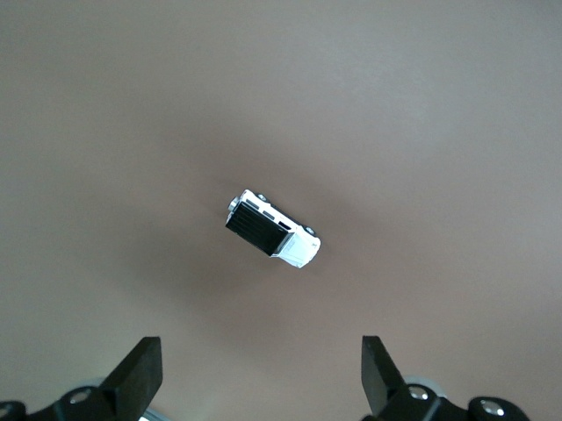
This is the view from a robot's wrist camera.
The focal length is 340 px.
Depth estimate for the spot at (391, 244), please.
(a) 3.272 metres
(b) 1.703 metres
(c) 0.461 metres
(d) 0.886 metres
(c)
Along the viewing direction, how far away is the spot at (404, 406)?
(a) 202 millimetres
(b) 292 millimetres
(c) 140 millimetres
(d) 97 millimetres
(d)
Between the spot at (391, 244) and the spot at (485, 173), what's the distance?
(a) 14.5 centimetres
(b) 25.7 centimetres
(a)
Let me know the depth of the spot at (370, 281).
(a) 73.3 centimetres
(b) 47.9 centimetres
(b)
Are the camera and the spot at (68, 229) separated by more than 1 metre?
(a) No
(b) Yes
(a)
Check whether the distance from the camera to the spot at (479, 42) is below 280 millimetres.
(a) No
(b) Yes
(a)
